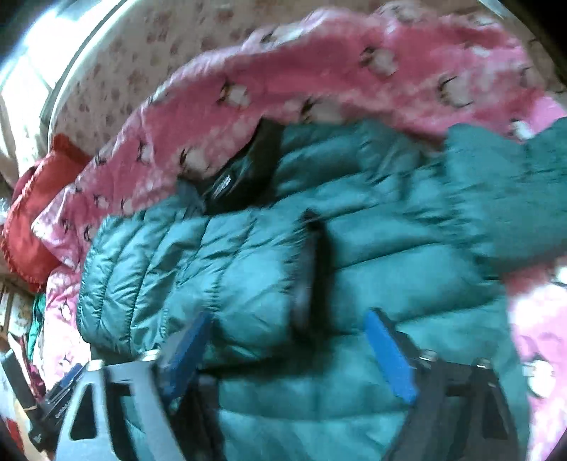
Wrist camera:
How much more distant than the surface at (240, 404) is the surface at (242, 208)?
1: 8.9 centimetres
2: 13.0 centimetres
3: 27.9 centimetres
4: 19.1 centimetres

2

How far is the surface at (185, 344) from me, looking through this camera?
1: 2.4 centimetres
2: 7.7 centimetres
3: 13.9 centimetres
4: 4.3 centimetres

2

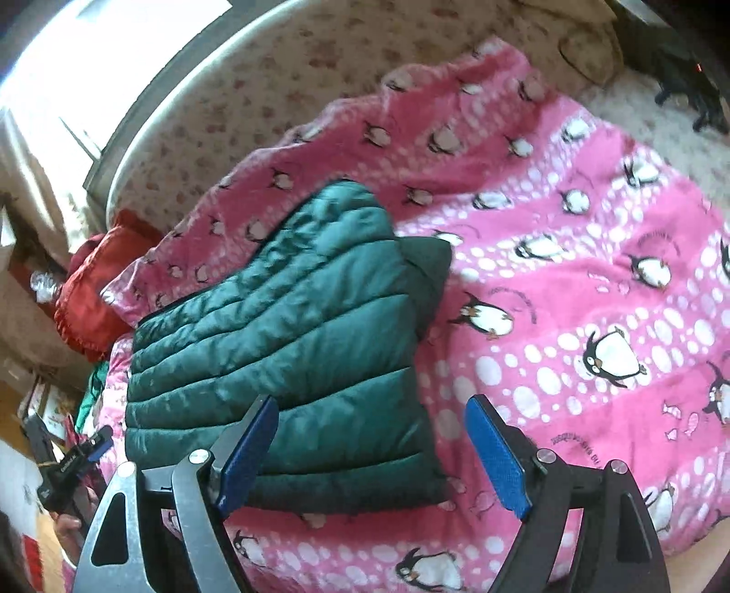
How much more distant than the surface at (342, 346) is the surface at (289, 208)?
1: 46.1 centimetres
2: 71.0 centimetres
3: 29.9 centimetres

3

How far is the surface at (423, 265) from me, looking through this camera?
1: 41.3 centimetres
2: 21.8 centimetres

2

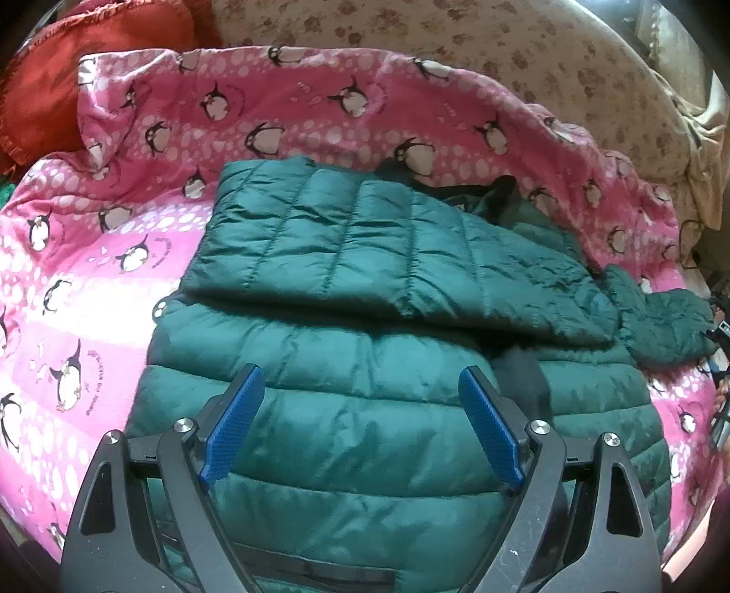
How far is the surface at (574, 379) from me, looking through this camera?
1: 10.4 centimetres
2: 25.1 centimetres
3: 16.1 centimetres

3

